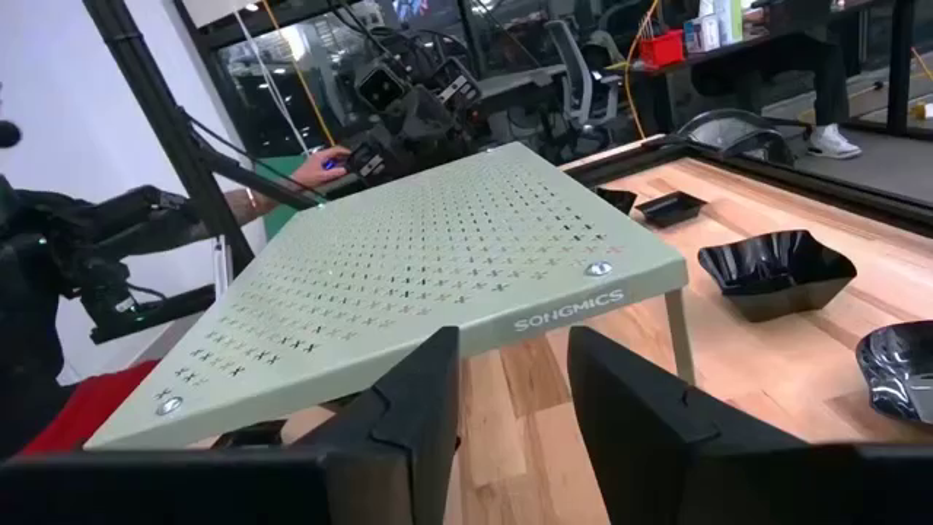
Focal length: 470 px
<question>how far is the hand from the pale green perforated metal board at [461, 247] at the finger tips
Roughly is fine.</question>
<answer>approximately 13 cm</answer>
